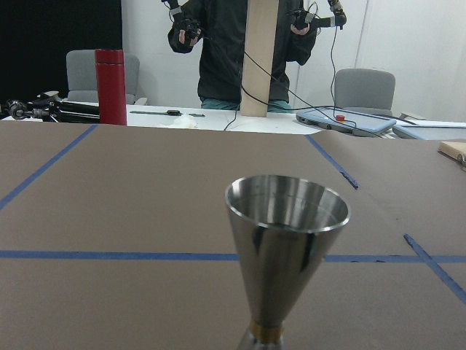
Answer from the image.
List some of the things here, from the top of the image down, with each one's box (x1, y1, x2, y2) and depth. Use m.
- wooden post: [240, 0, 279, 117]; 1.131 m
- red cylinder: [95, 49, 127, 125]; 0.771 m
- gray office chair: [334, 69, 395, 117]; 2.214 m
- laptop: [296, 106, 396, 137]; 1.123 m
- laptop: [392, 125, 466, 140]; 1.076 m
- silver metal jigger: [225, 175, 350, 350]; 0.146 m

